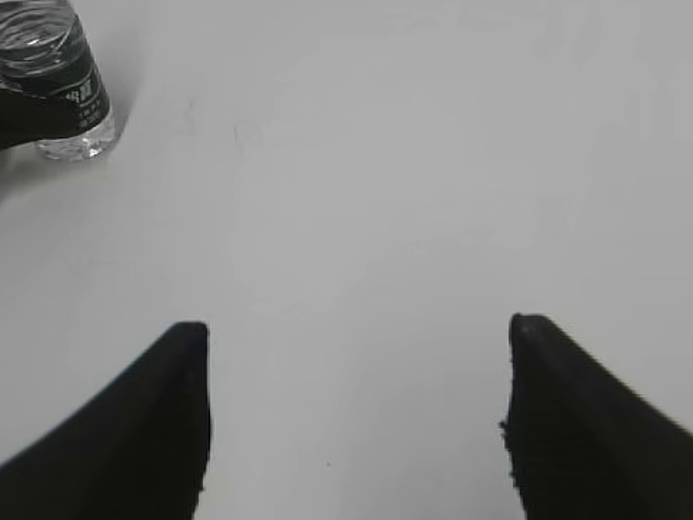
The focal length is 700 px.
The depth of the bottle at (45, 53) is 416 millimetres.
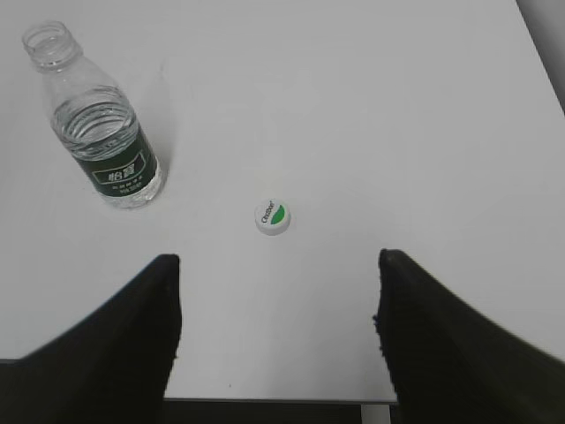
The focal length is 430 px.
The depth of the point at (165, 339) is 105 millimetres.
